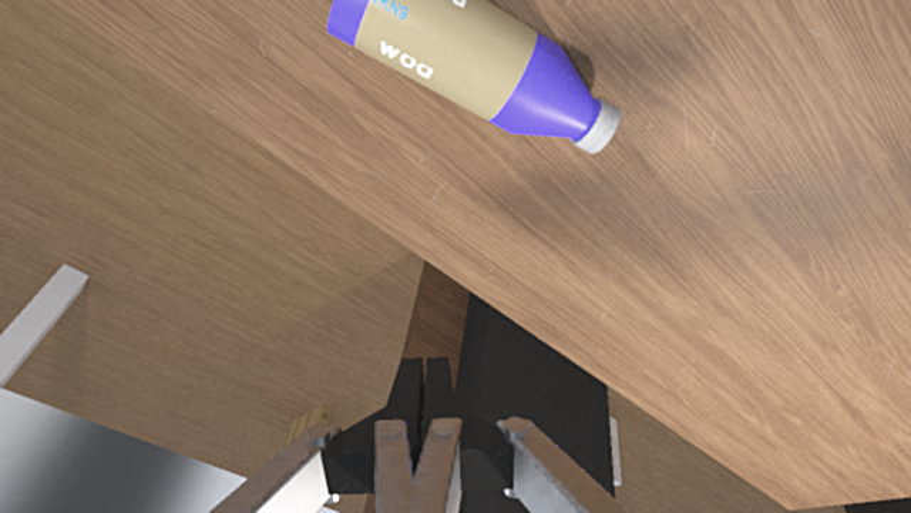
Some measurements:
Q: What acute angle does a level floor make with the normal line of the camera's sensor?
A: roughly 42°
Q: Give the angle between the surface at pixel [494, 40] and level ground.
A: roughly 50°
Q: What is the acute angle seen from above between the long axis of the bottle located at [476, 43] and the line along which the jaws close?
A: roughly 29°
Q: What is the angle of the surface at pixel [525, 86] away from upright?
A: roughly 65°
